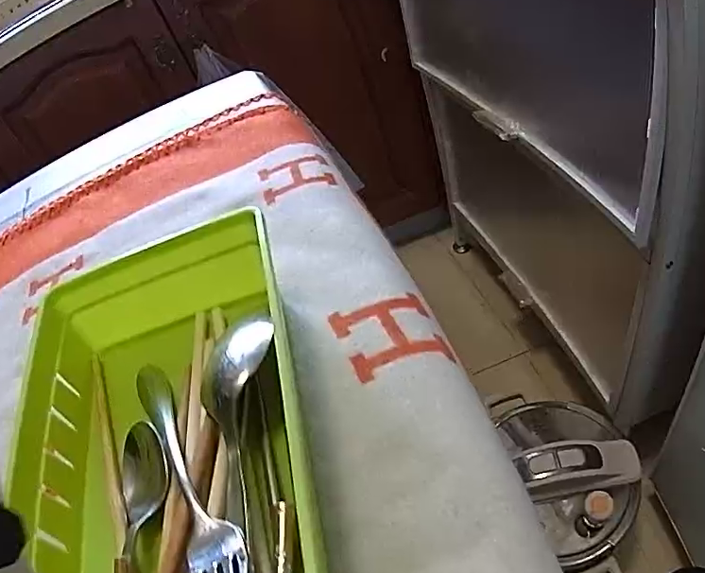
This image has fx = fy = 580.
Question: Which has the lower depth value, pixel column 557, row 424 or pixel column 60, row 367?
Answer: Pixel column 60, row 367.

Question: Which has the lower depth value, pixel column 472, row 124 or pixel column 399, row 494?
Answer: Pixel column 399, row 494.

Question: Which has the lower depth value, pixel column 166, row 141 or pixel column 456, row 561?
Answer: Pixel column 456, row 561.

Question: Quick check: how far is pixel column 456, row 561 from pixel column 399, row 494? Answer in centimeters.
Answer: 3.3cm.

